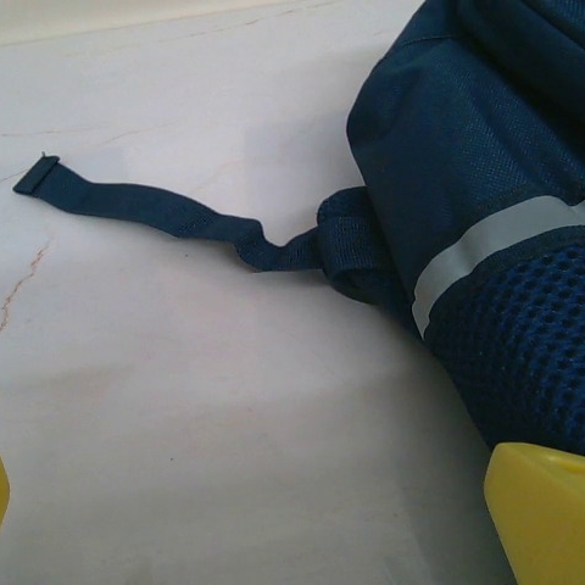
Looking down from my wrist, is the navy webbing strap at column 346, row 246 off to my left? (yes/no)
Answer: No.
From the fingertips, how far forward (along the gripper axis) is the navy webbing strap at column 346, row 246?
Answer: 3.7 in.
